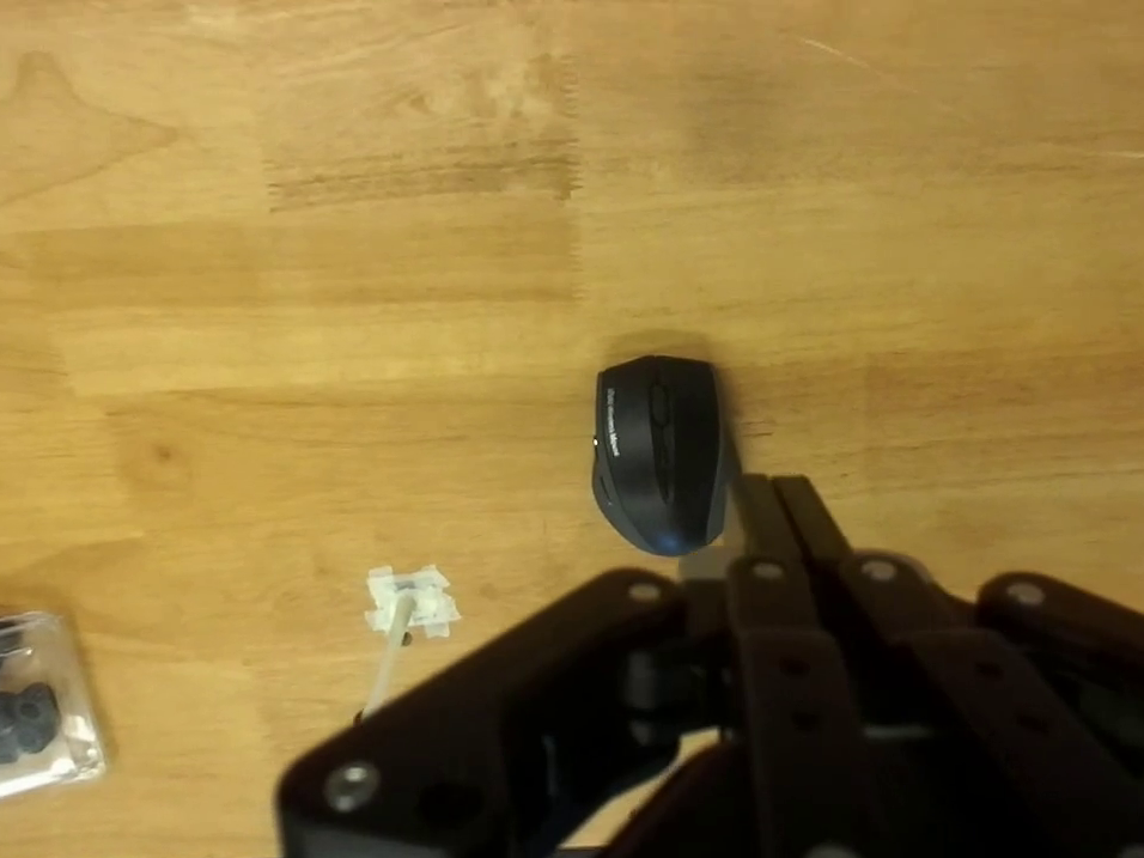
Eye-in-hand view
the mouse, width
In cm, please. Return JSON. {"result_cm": 6.7}
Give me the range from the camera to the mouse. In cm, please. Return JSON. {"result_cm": 39.0}
